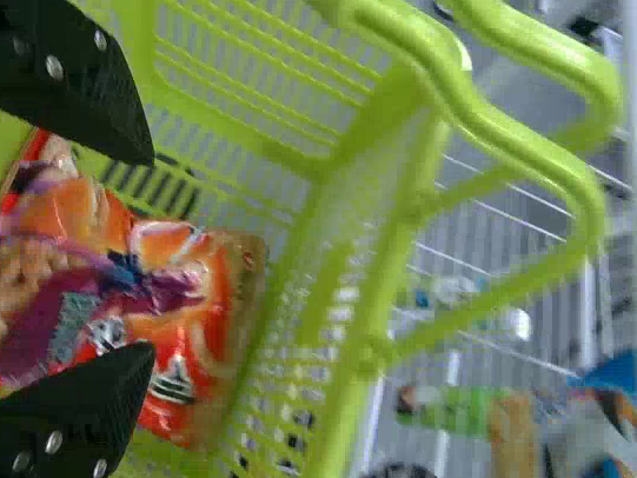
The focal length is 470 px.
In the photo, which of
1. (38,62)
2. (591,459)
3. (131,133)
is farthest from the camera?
(591,459)

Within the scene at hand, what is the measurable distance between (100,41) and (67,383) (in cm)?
9.6

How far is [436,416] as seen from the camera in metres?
0.619

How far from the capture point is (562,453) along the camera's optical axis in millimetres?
356

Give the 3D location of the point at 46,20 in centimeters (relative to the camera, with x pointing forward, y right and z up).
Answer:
(9.9, -5.7, 4.6)

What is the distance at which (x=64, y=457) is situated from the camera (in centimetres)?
11.7

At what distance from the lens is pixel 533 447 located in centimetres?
37.6

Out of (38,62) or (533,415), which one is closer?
(38,62)

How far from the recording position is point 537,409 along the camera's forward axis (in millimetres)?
393

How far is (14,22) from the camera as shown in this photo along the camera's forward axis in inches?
3.59

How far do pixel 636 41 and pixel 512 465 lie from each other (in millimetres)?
330

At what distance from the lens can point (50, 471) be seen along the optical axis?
0.366 feet

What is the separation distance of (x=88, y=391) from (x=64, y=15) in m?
0.100

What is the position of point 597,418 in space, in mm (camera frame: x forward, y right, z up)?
(348, 216, -139)

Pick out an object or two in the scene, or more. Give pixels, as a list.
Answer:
- snack bag (121, 290)

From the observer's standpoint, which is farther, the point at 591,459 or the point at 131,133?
the point at 591,459

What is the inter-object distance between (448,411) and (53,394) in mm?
565

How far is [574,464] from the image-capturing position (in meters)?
0.346
